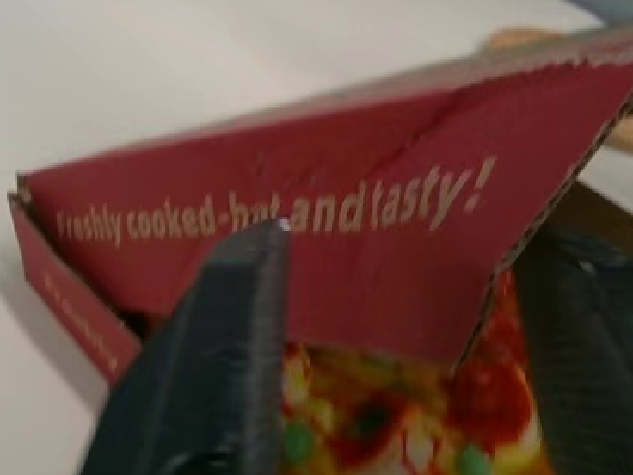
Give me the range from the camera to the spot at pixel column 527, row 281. 8.9 centimetres
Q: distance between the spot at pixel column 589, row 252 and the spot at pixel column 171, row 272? 12.7 centimetres
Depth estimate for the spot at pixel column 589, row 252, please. 7.8 centimetres
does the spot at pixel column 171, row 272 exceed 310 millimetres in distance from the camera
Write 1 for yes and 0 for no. 0
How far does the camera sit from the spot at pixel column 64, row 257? 23.4 centimetres
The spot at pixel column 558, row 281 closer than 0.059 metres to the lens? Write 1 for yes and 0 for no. 0
